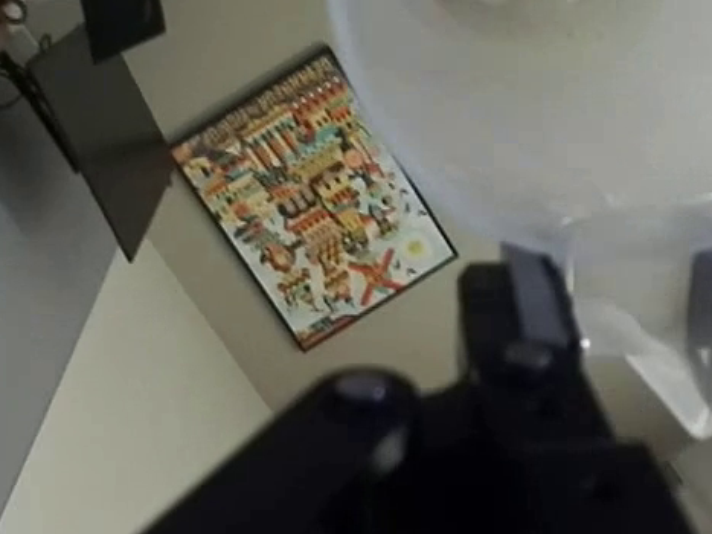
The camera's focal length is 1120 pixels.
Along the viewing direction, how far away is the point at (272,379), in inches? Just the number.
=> 143.8
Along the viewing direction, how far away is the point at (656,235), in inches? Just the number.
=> 5.9
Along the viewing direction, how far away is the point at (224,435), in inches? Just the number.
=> 121.3
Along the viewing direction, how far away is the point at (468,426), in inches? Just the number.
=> 4.9
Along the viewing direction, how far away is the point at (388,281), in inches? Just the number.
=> 139.1
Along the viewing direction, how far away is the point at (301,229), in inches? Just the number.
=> 135.5
